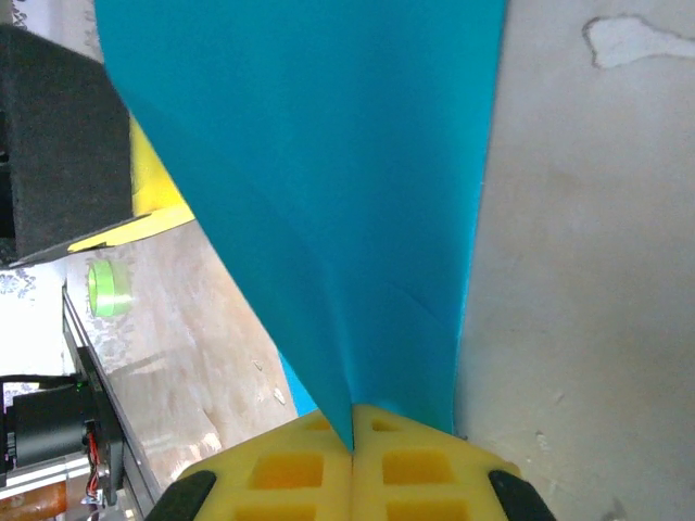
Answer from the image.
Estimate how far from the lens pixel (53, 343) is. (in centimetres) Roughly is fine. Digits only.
66

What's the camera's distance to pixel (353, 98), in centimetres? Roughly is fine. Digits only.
8

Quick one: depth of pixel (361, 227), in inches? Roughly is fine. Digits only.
3

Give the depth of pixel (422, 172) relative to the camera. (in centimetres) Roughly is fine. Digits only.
8

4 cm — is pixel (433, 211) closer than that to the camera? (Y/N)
N

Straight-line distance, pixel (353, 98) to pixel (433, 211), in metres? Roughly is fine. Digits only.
0.03

